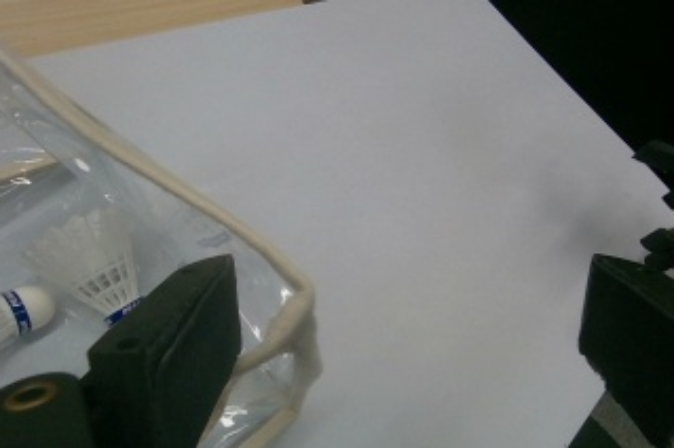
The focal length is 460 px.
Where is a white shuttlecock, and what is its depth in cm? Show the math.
Pixel: (81, 254)
Edge pixels: (66, 289), (127, 238)
Apparent size = √((127 - 66)² + (289 - 238)²) = 80 px
Real size ≈ 4.8 cm
Distance from the camera = focal length × real size / apparent size = 460 × 4.8 / 80 = 27.6 cm
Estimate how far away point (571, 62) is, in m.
0.747
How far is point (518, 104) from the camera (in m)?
0.565
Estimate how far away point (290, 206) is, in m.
0.374
